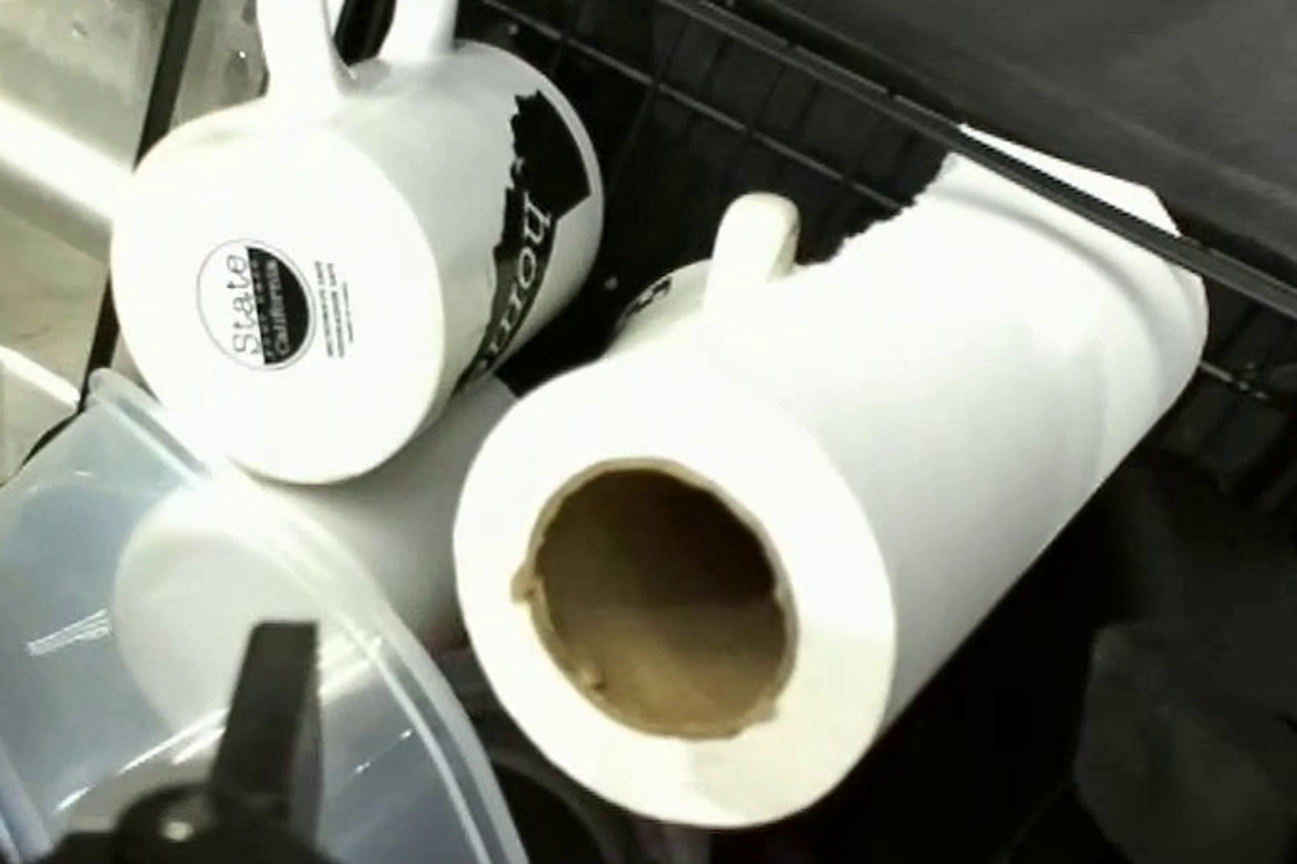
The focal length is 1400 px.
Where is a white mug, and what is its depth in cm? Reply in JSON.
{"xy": [357, 224], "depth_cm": 29.0}
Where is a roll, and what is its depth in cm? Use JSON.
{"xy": [773, 496], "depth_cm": 16.9}
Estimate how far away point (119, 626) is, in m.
0.310
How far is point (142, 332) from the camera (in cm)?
32.5
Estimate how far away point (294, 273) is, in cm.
30.3
